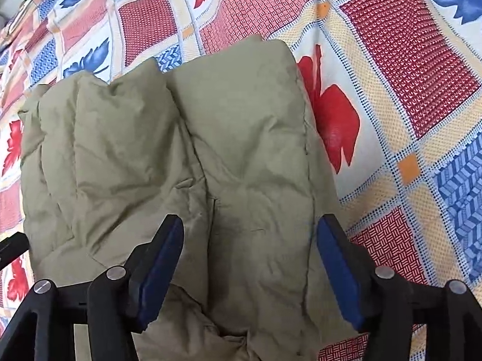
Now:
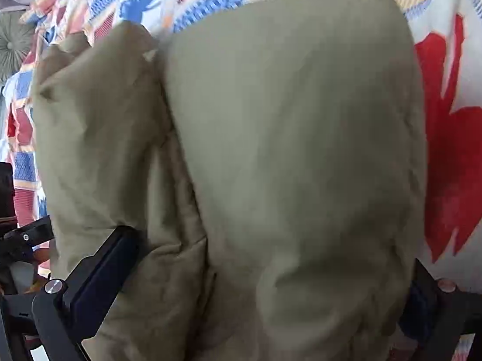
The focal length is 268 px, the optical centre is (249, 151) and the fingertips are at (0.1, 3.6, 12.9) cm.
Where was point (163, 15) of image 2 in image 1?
[112, 76]
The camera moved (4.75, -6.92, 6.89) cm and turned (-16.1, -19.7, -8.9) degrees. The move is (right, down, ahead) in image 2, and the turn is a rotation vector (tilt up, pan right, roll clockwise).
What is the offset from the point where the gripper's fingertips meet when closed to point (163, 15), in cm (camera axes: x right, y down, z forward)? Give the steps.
Same point in image 1: (112, 76)
Lens distortion: too large to triangulate
Depth by eye ≈ 27.6 cm
Right of the camera ≈ -10.1 cm
Down from the camera ≈ -16.2 cm
From the fingertips = (right, down, depth) − fingertips = (-10.1, -16.2, 27.6) − (0.1, 3.6, 12.9) = (-10.2, -19.8, 14.7) cm
Would closing now pinch that exact spot? no
